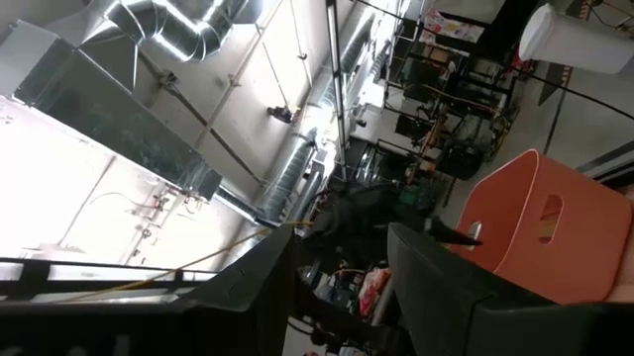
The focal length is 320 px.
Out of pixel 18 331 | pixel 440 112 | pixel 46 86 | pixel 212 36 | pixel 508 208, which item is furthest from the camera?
pixel 440 112

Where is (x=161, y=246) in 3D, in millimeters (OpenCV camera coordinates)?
(-1476, 644, 3072)

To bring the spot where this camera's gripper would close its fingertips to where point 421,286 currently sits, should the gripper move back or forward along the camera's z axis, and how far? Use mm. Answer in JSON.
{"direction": "back", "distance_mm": 29}

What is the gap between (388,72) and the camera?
15.790ft

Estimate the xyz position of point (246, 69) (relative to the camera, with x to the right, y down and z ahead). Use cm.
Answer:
(-75.5, -121.5, 350.4)

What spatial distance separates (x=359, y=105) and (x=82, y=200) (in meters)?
4.185

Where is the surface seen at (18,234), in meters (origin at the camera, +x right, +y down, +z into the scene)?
(-1.827, 0.337, 1.950)

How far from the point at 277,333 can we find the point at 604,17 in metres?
3.268

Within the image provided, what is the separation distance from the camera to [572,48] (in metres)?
2.114

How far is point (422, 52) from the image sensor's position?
450.5 cm

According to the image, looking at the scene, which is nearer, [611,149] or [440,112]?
[611,149]

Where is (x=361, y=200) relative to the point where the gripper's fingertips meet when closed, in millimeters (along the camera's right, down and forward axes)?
(62, 13, 396)

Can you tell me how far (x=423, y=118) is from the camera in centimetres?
459.1

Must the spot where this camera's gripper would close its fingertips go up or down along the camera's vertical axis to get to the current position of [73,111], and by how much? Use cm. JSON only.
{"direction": "up", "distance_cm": 36.9}

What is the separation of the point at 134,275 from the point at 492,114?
13.325 feet

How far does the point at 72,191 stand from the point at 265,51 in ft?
8.122

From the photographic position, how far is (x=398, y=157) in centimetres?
513.4

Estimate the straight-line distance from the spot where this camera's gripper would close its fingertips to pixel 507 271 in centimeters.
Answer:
35.5

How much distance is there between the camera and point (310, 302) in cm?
74.0

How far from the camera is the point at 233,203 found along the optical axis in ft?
12.415

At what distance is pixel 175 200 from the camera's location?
9.912 feet

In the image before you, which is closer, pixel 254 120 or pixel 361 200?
pixel 361 200

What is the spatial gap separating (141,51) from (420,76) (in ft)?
10.586

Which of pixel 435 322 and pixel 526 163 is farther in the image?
pixel 526 163

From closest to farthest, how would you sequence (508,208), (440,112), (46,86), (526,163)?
(526,163) < (508,208) < (46,86) < (440,112)

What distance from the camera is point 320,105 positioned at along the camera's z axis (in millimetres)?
5024

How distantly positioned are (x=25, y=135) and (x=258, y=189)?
9.805 feet
